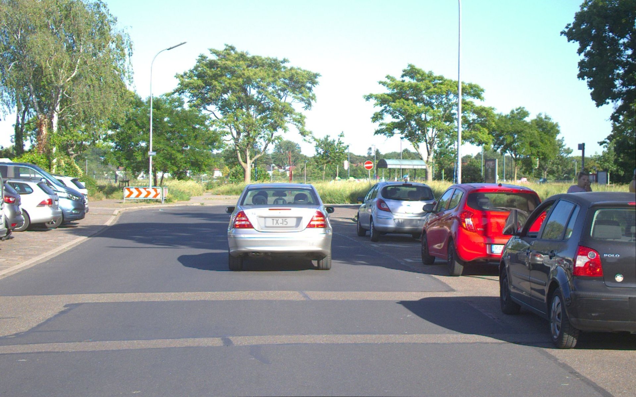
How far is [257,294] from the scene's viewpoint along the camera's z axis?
15.5 metres

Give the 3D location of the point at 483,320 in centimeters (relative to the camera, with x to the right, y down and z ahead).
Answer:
(188, 141, 1277)

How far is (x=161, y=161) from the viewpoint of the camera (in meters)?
72.2

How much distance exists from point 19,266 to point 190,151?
166 feet

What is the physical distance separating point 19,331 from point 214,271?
7357 mm

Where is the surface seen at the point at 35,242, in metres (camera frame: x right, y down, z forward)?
(-6.75, 1.15, 27.30)

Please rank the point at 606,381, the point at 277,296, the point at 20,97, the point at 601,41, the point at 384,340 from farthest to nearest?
the point at 20,97 → the point at 601,41 → the point at 277,296 → the point at 384,340 → the point at 606,381

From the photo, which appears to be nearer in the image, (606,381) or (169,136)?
(606,381)

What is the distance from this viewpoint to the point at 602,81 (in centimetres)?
5266

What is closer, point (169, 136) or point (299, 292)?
point (299, 292)

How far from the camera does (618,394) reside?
8.57 meters

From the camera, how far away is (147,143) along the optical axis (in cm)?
7441

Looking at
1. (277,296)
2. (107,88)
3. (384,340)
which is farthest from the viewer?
(107,88)

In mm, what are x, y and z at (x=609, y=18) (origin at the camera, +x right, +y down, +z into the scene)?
(13236, -7879, 51056)

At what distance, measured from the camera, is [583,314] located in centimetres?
1005

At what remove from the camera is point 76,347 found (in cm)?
1075

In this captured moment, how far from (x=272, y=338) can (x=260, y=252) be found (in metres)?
6.11

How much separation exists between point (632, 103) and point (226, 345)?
49190 mm

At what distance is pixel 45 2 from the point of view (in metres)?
64.4

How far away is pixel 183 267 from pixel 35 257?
4.48 m

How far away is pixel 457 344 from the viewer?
10.9 metres

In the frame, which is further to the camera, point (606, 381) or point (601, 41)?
point (601, 41)

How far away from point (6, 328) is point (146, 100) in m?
60.3
